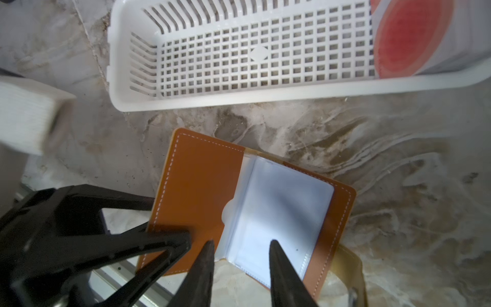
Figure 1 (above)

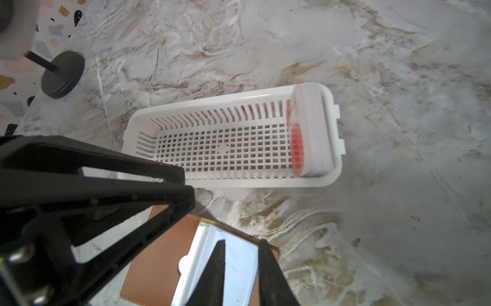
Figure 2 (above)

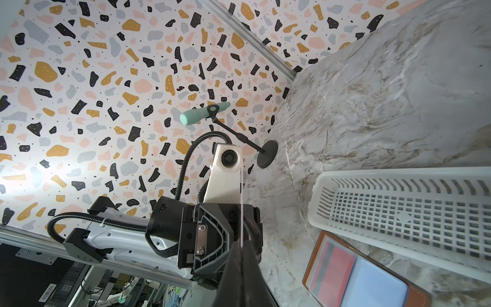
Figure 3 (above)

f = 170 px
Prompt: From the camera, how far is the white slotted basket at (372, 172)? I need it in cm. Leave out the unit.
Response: 27.8

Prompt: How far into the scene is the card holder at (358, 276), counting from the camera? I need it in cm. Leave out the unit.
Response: 25.8

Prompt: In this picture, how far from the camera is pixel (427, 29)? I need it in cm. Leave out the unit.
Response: 35.7

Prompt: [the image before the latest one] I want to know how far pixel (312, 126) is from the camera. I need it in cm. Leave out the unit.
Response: 16.0

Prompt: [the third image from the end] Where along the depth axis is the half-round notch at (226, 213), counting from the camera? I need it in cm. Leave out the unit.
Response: 14.4

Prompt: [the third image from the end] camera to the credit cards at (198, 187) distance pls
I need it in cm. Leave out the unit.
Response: 12.3

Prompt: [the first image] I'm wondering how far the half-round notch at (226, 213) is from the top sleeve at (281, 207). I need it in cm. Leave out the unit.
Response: 4.6

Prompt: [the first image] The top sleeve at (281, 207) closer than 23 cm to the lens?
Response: yes

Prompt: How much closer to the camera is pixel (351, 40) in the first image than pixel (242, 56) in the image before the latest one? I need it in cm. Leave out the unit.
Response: 14.1

